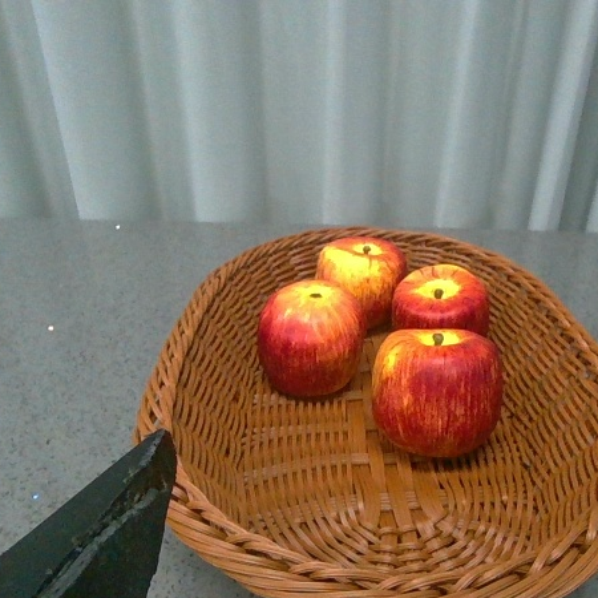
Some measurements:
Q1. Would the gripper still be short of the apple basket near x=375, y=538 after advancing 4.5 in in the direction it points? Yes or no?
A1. no

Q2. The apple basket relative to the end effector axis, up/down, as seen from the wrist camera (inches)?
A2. 5.5 down

